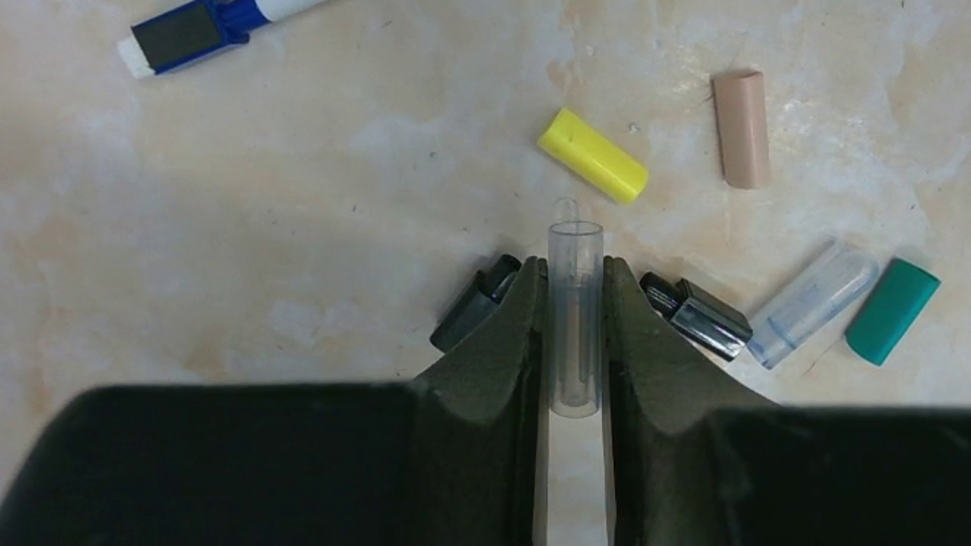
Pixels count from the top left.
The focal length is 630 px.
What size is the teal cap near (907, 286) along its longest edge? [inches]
Approximately 1.2 in.
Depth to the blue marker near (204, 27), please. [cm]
Looks like 16.0 cm.
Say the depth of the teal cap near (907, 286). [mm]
180 mm or so.
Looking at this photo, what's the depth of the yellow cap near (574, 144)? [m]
Close to 0.168 m.
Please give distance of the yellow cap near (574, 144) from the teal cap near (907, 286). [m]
About 0.103 m.
